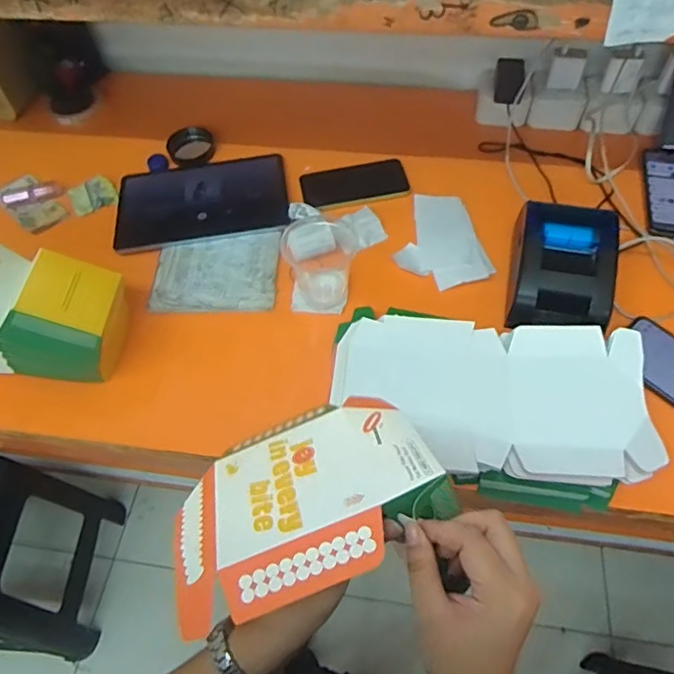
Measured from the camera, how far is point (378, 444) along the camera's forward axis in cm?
38.9

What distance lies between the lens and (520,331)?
0.64 metres

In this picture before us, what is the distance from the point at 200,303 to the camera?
70.7 centimetres

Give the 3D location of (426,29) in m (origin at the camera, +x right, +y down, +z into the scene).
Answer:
(0.087, -0.298, 0.536)

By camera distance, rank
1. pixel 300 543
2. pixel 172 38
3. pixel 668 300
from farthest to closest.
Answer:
pixel 172 38 → pixel 668 300 → pixel 300 543

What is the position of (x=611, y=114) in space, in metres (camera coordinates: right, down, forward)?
(0.416, -0.338, 0.838)

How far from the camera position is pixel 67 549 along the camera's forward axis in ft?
4.43

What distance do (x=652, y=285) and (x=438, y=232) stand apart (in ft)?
0.92

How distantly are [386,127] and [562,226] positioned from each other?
0.49 metres

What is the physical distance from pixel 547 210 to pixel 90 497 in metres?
1.11

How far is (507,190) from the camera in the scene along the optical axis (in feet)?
2.55

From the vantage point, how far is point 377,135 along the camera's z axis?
1.05 meters

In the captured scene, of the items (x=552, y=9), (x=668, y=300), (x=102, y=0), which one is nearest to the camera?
(x=552, y=9)

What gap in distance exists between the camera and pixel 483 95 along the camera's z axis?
2.834 ft

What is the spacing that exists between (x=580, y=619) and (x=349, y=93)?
1.21 m

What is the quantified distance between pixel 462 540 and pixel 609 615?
116.3 cm

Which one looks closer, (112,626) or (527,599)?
(527,599)

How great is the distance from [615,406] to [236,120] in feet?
2.62

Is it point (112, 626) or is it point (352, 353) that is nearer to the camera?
point (352, 353)

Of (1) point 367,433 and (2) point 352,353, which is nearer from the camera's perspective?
(1) point 367,433

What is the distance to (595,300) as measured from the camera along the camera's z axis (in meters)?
0.62

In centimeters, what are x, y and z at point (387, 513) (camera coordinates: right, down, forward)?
(3.2, 11.0, 34.5)

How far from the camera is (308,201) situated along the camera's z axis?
0.80m
